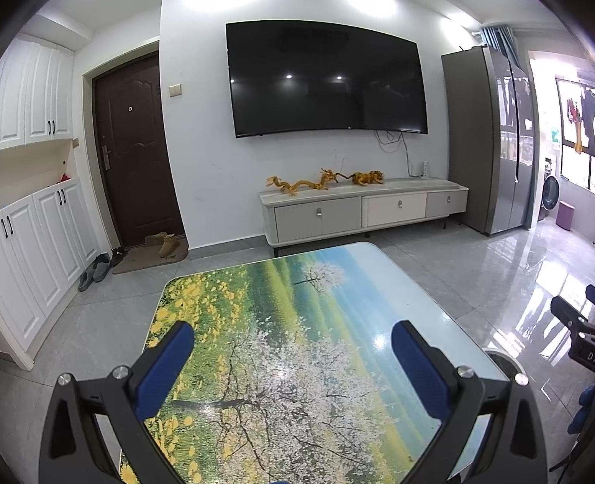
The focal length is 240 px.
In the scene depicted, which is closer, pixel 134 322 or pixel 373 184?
pixel 134 322

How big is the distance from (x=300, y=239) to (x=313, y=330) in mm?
1130

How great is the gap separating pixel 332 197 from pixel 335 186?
18.5cm

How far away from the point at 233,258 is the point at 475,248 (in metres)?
1.88

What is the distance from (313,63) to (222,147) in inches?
33.78

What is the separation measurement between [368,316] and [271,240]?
112.7 centimetres

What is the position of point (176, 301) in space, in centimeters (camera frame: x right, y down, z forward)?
(-28.0, 13.5, 48.2)

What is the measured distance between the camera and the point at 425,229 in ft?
5.98

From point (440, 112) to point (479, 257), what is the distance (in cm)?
137.8

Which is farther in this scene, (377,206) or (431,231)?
(431,231)

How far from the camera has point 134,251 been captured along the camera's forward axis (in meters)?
1.92

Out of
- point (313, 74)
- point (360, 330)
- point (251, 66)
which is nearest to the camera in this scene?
point (360, 330)

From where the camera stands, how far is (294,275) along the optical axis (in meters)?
0.54

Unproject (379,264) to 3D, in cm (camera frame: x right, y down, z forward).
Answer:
(20.2, 5.3, 55.4)

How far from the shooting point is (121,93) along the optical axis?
1.44 meters

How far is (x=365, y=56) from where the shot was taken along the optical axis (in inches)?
50.96

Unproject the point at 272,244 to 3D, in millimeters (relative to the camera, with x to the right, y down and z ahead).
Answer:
(-160, 15, 1484)

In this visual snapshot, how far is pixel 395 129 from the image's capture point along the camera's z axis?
1589mm

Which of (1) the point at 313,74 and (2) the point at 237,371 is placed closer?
(2) the point at 237,371

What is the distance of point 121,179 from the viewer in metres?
1.77

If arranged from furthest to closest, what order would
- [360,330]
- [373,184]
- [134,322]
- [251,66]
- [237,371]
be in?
[373,184] > [251,66] > [134,322] > [360,330] > [237,371]

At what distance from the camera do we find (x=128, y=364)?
791 mm

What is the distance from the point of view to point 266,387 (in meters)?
0.29
